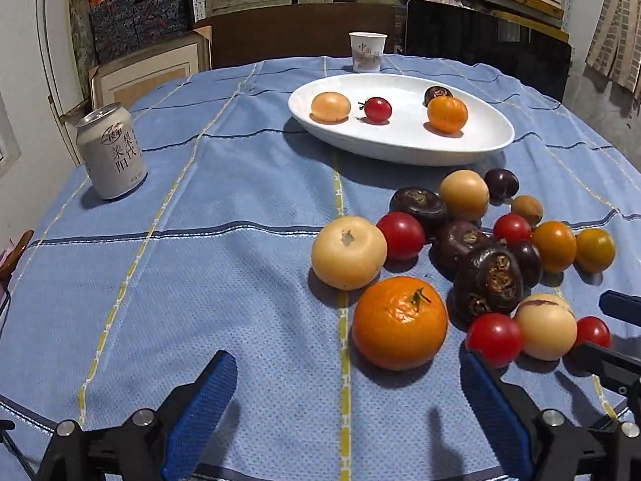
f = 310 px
Does a 31 millimeters opening suffice to grasp the large orange mandarin at pixel x=401, y=314 across its width?
[A] Yes
[B] No
Answer:
B
Camera distance of the white plate at pixel x=406, y=129?
[A] 316 millimeters
[B] 192 millimeters
Answer:
A
Length of the straight line joining the large orange mandarin at pixel x=401, y=314 and the paper cup at pixel x=367, y=45?
[A] 262 millimeters
[B] 555 millimeters
[C] 123 millimeters
Answer:
B
How much distance separates the camera from the dark fruit at pixel x=456, y=239?
[A] 54 millimeters
[B] 82 millimeters
[C] 124 millimeters
[D] 187 millimeters
Answer:
D
ok so the paper cup at pixel x=367, y=45 and the large orange mandarin at pixel x=401, y=314, which one is further away from the camera in this shot
[A] the paper cup
[B] the large orange mandarin
Answer:
A
